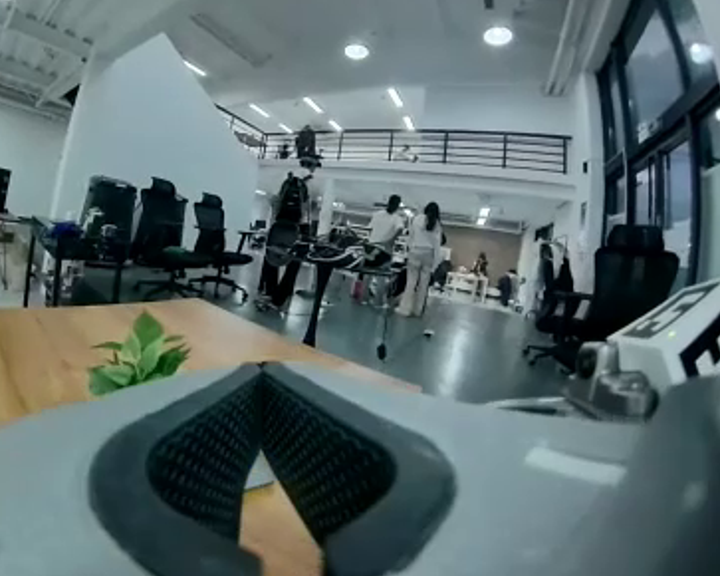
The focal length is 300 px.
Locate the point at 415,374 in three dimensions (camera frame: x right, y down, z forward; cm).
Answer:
(45.3, 68.9, 251.3)

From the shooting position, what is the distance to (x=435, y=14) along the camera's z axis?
4.48 metres

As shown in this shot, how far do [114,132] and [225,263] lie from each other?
2.21m

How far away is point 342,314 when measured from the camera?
3.77 meters

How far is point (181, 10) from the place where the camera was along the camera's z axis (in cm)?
132.6

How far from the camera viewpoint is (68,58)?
184.1cm

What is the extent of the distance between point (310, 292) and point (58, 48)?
4.52 meters

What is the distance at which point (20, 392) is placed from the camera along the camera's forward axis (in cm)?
33.5

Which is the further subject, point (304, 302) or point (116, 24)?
point (304, 302)

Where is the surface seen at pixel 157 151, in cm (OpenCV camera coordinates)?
(-281.8, -189.5, 327.8)

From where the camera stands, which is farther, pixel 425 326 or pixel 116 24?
pixel 425 326

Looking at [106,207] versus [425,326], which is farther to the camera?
[425,326]

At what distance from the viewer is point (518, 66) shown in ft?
18.52

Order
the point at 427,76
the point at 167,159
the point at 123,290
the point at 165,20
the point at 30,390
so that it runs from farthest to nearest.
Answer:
1. the point at 427,76
2. the point at 167,159
3. the point at 123,290
4. the point at 165,20
5. the point at 30,390

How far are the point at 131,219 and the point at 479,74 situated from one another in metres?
7.61

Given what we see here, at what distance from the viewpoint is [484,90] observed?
6243 mm

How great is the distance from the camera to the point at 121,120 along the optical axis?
2.50 metres

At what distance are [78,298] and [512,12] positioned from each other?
24.617 feet

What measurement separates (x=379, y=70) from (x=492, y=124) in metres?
3.02

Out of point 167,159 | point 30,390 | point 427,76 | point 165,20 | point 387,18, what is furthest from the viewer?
point 427,76

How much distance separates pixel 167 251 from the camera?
2.27 metres

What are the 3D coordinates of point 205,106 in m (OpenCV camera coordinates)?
(-2.572, -3.160, 4.080)

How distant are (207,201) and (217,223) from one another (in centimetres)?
30.6
